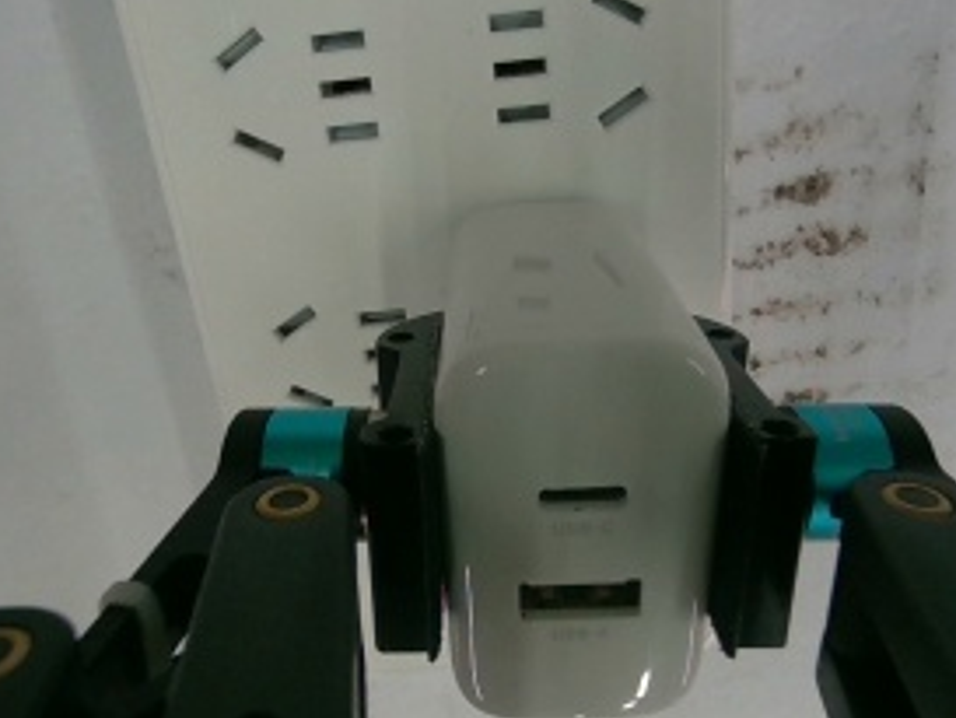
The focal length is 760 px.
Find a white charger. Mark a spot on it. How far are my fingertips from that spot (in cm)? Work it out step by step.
Where the fingertips would meet: pixel (535, 376), depth ≈ 11.2 cm
White charger: pixel (583, 387), depth ≈ 7.3 cm
Forward = object depth - fingertip depth = 7.3 - 11.2 = -3.9 cm
Right of the fingertips ≈ 0.1 cm
Down from the fingertips ≈ -0.1 cm
Distance = sqrt(forward^2 + right^2 + down^2) = sqrt((-3.9)^2 + 0.1^2 + (-0.1)^2) = 3.9 cm
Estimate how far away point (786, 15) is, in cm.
13.1
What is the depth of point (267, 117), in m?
0.112
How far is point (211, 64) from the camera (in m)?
0.109
